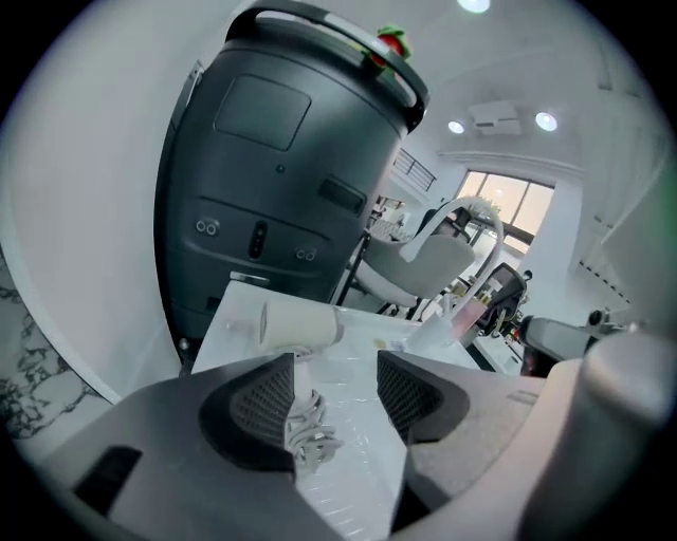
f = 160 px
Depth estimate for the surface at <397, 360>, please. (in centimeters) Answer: 7.4 cm.
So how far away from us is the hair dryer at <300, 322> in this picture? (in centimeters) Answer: 20.3 cm.
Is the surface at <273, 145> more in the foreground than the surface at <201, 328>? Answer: Yes.
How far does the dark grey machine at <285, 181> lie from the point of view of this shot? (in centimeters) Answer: 28.6 cm.
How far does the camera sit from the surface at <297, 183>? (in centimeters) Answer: 29.6 cm.
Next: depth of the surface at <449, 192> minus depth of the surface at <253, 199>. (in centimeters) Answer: 481.0 cm.
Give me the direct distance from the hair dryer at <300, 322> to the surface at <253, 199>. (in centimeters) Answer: 26.0 cm.
